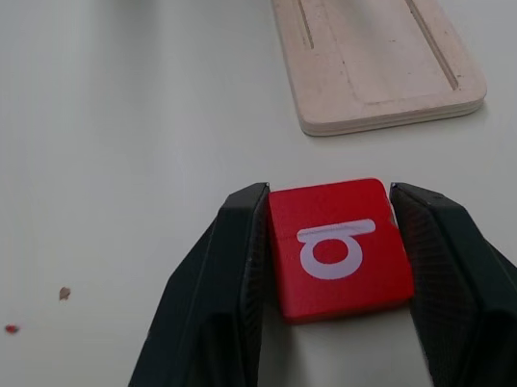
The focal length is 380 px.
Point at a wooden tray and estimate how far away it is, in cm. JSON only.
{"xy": [378, 59], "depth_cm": 12.7}
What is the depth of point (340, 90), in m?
0.12
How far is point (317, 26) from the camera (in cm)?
13.3
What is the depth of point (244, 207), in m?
0.08
